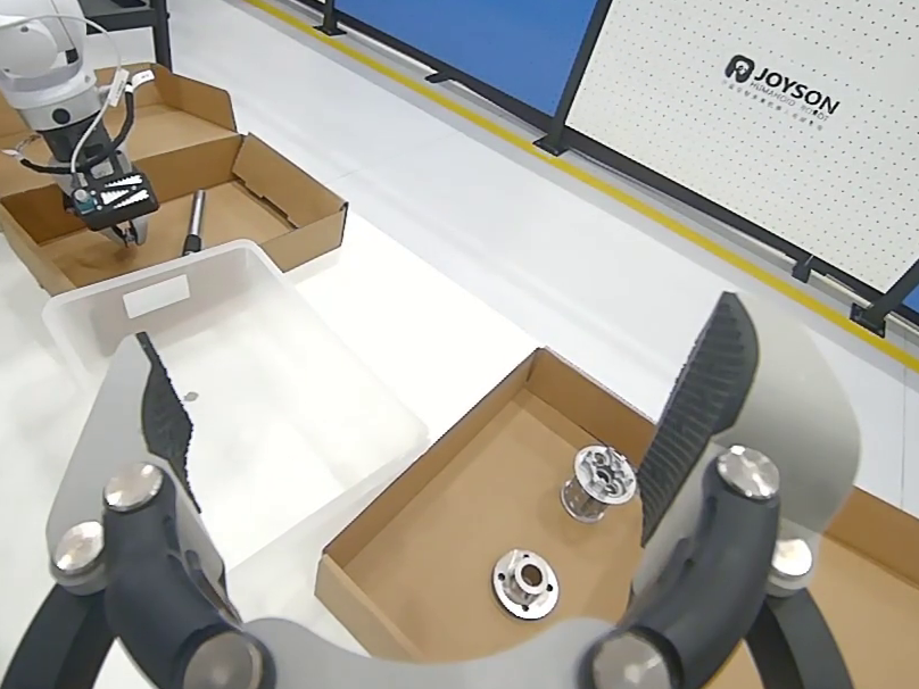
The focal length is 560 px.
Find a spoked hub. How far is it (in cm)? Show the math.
Position in the image: (601, 480)
Edge pixels: (561, 500), (628, 461)
Size in the image = sqrt((628 - 561)^2 + (500 - 461)^2) = 78 px
Physical size: about 7.2 cm
Distance from the camera = focal length * physical size / size in the image = 560 * 7.2 / 78 = 51.7 cm
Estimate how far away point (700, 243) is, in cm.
202.6
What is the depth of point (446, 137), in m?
2.222
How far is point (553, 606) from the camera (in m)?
0.447
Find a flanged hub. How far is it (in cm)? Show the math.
Position in the image: (526, 581)
Edge pixels: (500, 605), (549, 566)
Size in the image = sqrt((549 - 500)^2 + (605 - 566)^2) = 63 px
Physical size: about 5.0 cm
Distance from the camera = focal length * physical size / size in the image = 560 * 5.0 / 63 = 44.4 cm
